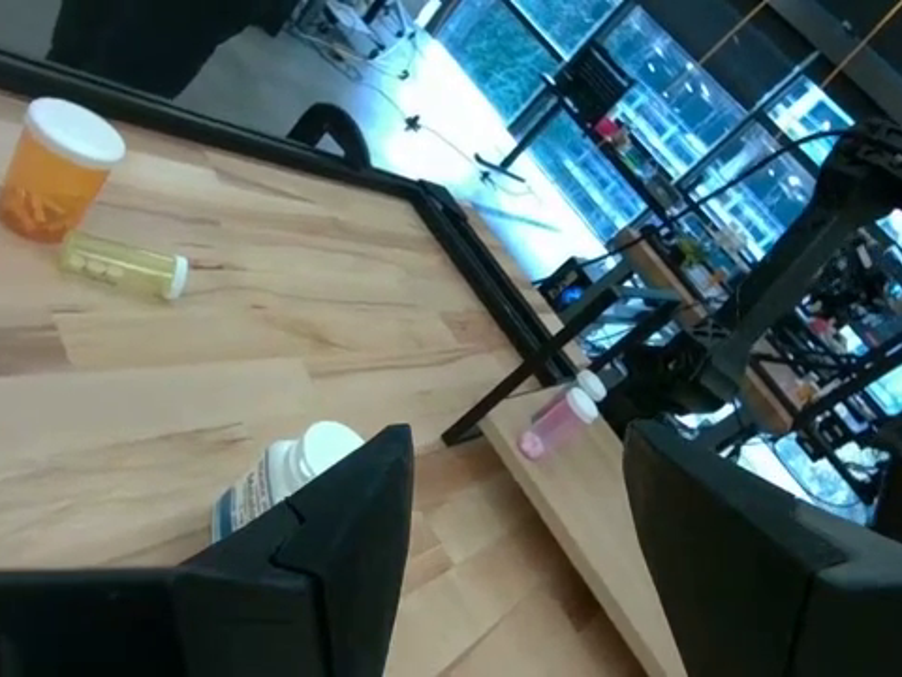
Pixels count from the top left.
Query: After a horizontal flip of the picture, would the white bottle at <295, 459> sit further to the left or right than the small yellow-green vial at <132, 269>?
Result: Left.
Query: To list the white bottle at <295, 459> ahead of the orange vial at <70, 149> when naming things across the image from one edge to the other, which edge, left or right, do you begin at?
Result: Right.
